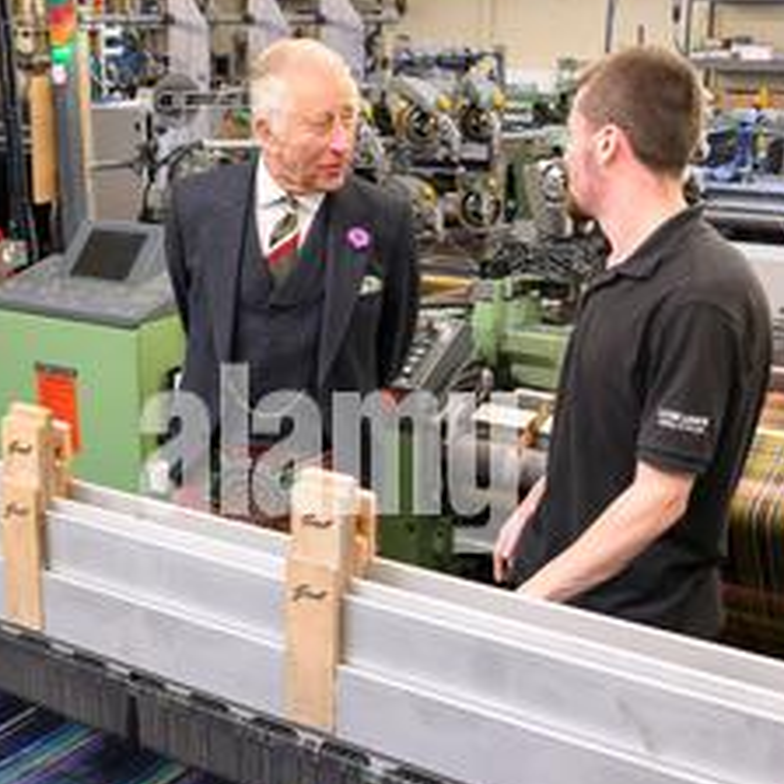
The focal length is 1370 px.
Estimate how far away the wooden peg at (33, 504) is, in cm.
166.3
